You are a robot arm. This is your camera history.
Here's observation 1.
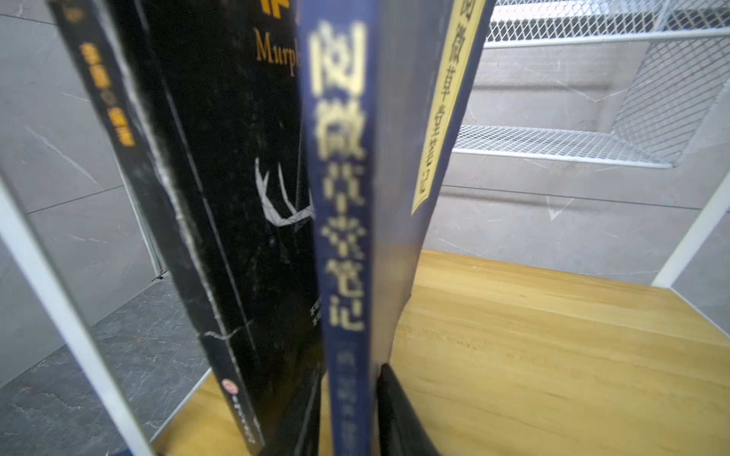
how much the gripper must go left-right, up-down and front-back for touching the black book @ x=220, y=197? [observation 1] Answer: Should be 1.5 inches left, 2.5 inches up and 0.2 inches forward.
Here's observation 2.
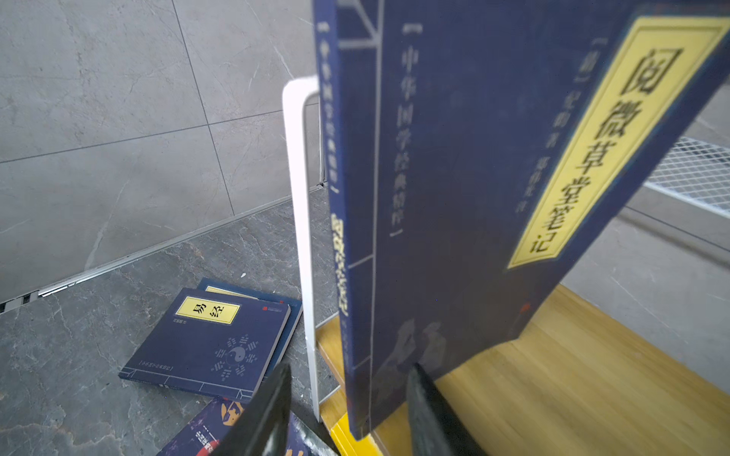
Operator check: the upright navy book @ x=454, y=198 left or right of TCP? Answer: It's right for the upright navy book @ x=454, y=198.
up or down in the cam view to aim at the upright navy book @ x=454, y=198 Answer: Up.
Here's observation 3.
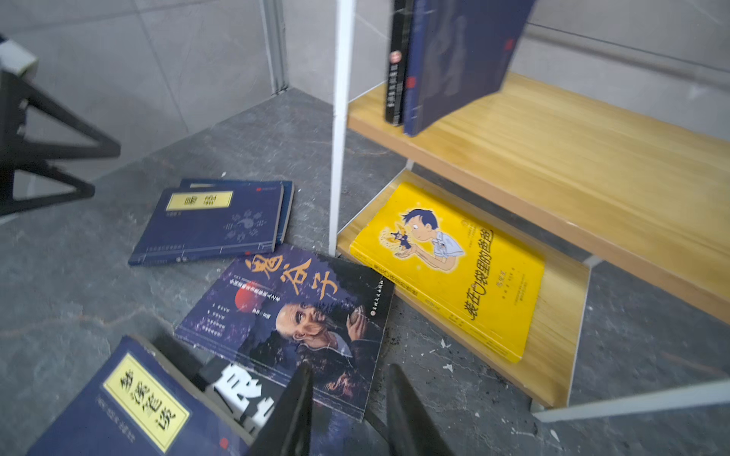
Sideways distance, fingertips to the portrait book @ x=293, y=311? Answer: Should be 2.7 inches left.
